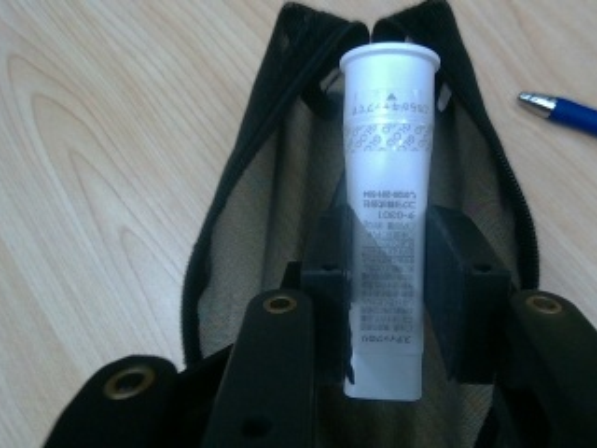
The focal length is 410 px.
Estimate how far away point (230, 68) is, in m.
0.205
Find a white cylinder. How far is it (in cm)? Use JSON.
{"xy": [388, 70], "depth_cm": 10.4}
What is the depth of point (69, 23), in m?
0.212
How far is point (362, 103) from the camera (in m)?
0.106
